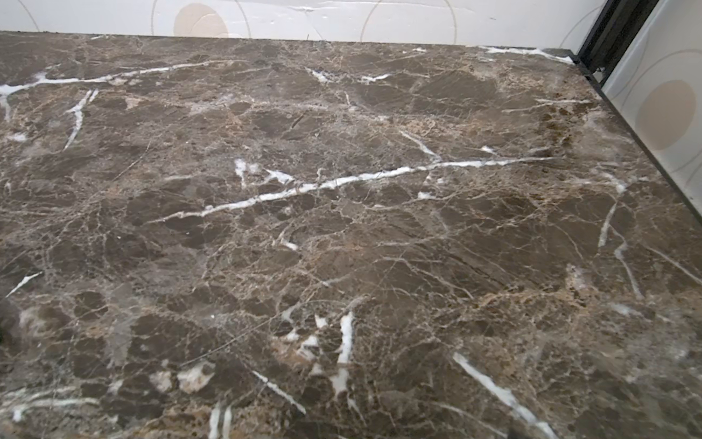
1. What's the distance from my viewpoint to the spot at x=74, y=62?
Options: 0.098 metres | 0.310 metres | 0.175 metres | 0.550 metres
0.310 metres
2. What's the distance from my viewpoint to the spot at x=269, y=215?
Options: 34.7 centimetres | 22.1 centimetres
22.1 centimetres
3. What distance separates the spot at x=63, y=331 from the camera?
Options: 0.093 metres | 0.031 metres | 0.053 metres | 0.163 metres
0.163 metres
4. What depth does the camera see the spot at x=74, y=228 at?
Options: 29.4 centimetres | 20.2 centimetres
20.2 centimetres
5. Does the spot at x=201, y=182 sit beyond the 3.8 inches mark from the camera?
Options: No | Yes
Yes
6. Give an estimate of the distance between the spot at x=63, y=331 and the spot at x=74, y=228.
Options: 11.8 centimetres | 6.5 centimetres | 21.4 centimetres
6.5 centimetres
